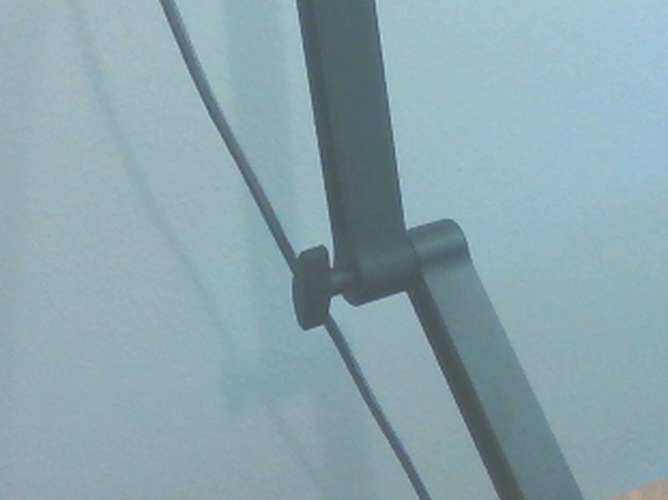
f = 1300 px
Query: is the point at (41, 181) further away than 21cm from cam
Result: Yep.
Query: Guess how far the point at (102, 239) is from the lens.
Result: 38.2cm.
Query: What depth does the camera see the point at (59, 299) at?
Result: 38.1cm.
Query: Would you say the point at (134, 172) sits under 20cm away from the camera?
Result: Nope.
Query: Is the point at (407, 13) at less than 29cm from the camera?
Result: Nope.
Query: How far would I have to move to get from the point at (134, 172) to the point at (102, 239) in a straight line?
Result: 2.2cm.
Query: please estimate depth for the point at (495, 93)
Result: 41.5cm.
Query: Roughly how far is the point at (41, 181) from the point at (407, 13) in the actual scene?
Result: 11.8cm.
